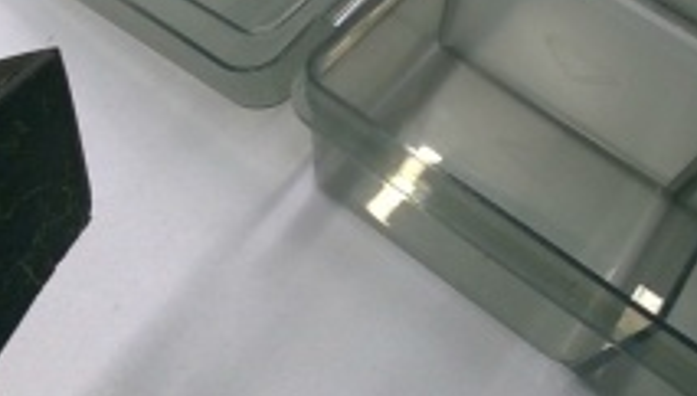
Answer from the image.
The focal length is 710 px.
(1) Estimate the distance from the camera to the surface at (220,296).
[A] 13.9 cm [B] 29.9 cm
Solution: A
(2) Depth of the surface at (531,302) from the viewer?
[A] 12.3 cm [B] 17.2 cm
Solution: A
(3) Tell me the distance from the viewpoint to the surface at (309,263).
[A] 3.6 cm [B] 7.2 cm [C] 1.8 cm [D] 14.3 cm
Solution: D
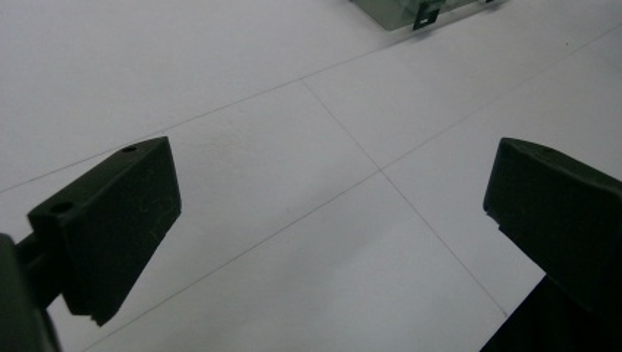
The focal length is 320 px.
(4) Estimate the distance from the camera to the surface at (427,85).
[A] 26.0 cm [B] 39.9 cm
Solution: A
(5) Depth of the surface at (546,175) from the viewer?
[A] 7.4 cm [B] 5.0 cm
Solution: A
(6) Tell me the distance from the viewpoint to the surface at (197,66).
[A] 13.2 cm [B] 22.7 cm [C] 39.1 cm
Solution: B
